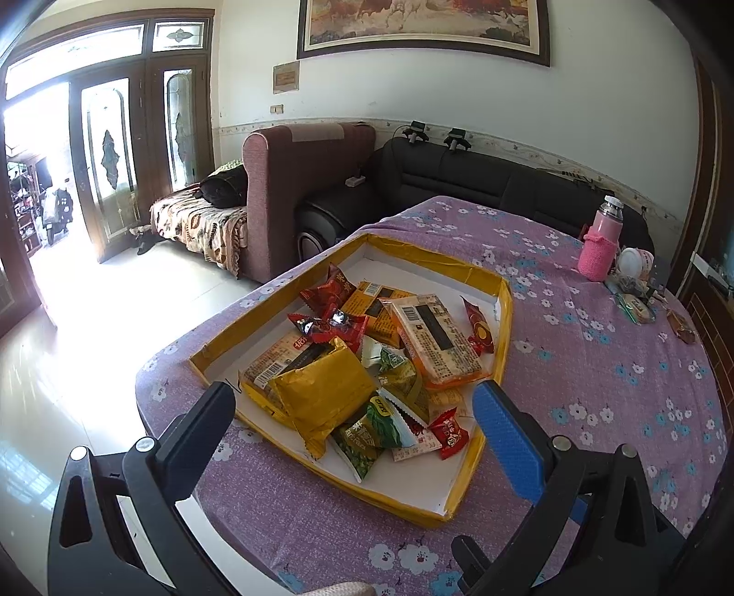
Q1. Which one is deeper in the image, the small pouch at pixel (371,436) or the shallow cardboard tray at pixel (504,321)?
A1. shallow cardboard tray

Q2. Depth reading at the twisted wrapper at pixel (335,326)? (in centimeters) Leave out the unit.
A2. 27.1

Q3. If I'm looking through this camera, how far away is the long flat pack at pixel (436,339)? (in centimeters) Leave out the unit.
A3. 25.4

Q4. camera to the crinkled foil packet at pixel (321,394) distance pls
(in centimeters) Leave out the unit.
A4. 19.1

